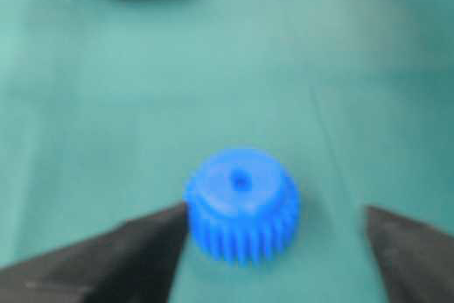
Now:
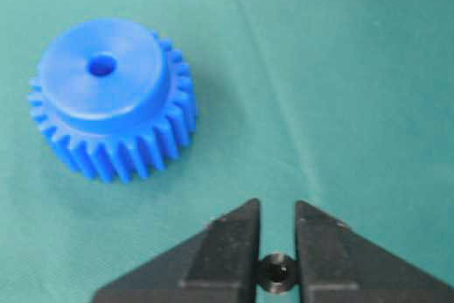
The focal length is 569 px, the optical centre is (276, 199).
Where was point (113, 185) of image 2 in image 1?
[233, 267]
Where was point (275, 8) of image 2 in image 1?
[358, 155]
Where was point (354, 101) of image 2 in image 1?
hidden
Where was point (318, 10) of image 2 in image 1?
[391, 159]
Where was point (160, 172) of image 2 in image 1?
[268, 262]
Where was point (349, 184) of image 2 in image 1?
hidden
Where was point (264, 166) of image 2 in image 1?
[347, 264]
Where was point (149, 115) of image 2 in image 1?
[269, 215]
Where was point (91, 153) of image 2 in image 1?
[225, 237]
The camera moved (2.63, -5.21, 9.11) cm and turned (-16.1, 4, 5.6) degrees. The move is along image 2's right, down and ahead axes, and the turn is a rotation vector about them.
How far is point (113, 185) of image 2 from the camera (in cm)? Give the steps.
In image 1: (233, 267)
Lens distortion: small
Corrected for the turn = (233, 267) rotated by (16.1, -4, -5.6) degrees = (191, 112)
Parallax in x = 191 - 113 = 78 px
Pixels from centre = 191 - 276 = -85 px
Depth = (focal length * move right - pixels from centre * move ahead) / parallax = (569 * 2.63 - (-85) * 9.11) / 78 = (1496.47 - (-774.35)) / 78 = 2270.82 / 78 = 29.1 cm
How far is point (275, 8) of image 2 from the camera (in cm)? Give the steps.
In image 1: (358, 155)
Lens distortion: small
Corrected for the turn = (358, 155) rotated by (16.1, -4, -5.6) degrees = (309, -19)
Parallax in x = 309 - 275 = 34 px
Pixels from centre = 309 - 276 = 33 px
Depth = (focal length * move right - pixels from centre * move ahead) / parallax = (569 * 2.63 - 33 * 9.11) / 34 = (1496.47 - 300.63) / 34 = 1195.84 / 34 = 35.2 cm
